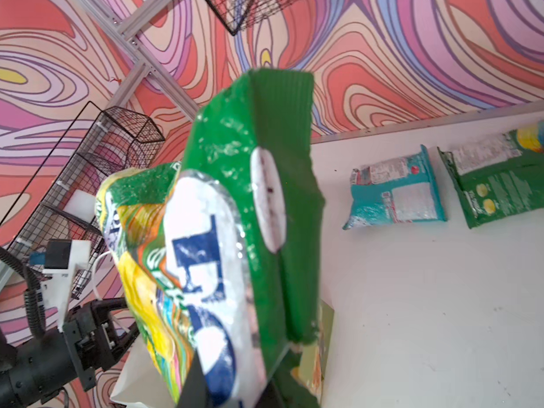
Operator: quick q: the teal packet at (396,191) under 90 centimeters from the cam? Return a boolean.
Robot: True
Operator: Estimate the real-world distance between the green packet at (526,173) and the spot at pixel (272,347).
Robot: Around 51.4 centimeters.
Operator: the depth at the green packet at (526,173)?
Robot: Around 45.1 centimeters.
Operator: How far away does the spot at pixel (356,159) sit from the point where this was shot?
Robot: Around 67.3 centimeters.
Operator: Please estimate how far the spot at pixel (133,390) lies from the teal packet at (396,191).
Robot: Around 47.8 centimeters.
